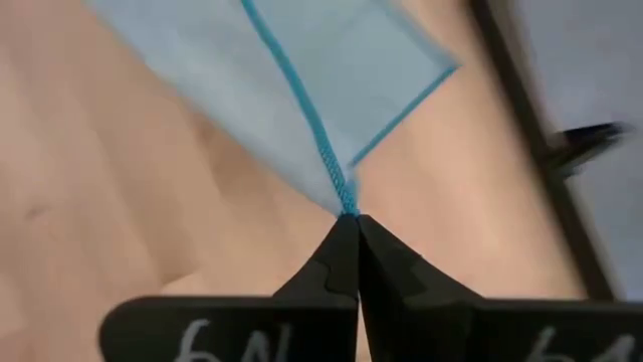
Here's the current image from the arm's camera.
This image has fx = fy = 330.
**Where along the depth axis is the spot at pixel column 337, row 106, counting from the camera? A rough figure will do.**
32 centimeters

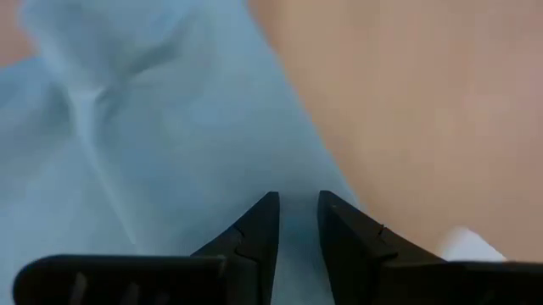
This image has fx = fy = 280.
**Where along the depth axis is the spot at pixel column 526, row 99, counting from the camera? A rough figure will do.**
13 centimeters

